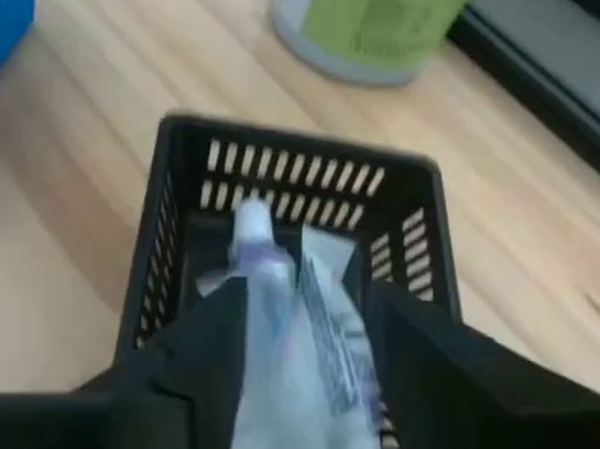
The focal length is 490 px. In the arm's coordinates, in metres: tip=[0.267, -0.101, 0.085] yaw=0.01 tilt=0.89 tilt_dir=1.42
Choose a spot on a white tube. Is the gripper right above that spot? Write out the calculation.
White tube: pixel (290, 314)
Going straight down, the gripper lands at: (256, 369)
Error right in the image ≈ 0.012 m
Error up in the image ≈ 0.020 m
Image right, in the arm's axes = (cos(yaw), sin(yaw)) = (cos(0.01), sin(0.01)) = (1.000, 0.010)
Image up, in the arm's axes = (-sin(yaw), cos(yaw)) = (-0.010, 1.000)
Move = error right × image right + error up × image up = 0.012 × (1.000, 0.010) + 0.020 × (-0.010, 1.000) = (0.012, 0.020) m
Goal = tip + move = (0.267, -0.101) + (0.012, 0.020) = (0.279, -0.081) m
Distance to move = √(0.012² + 0.020²) = 0.023 m
Lined up (within 0.02 m)? 0.023 ≥ 0.02, so no
